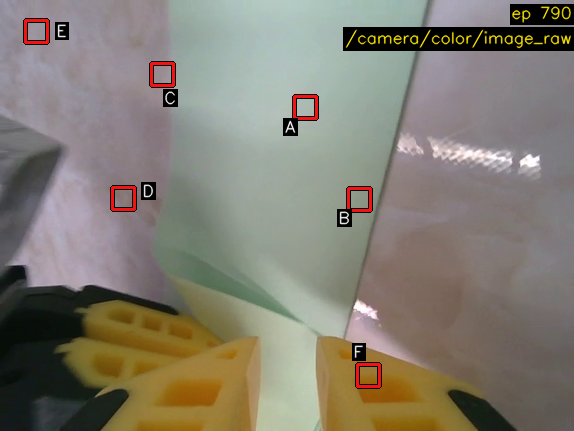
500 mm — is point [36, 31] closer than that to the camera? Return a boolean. true
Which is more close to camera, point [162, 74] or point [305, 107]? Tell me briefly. Going with point [305, 107].
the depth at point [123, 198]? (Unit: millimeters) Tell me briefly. 179 mm, roughly.
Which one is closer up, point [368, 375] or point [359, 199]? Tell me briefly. Should be point [368, 375].
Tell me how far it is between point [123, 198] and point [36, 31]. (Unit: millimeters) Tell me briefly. About 127 mm apart.
